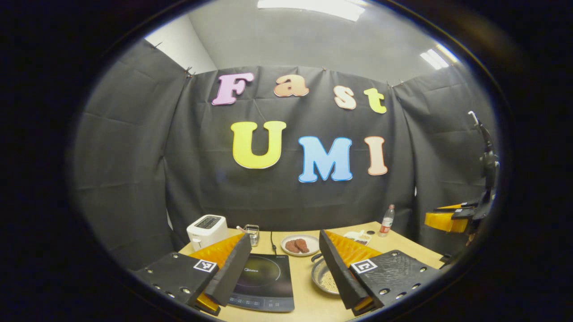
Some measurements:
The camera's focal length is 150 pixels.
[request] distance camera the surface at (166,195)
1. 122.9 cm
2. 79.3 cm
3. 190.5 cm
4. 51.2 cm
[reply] 2.
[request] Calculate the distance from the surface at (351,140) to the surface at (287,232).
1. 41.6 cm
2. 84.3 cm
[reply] 2.
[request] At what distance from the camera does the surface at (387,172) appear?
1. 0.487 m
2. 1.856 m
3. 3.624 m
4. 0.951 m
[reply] 4.
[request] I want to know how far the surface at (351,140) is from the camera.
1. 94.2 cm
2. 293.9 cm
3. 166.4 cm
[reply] 1.
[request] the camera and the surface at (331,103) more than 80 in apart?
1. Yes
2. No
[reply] 2.
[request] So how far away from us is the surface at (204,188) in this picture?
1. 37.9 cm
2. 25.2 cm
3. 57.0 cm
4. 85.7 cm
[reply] 4.
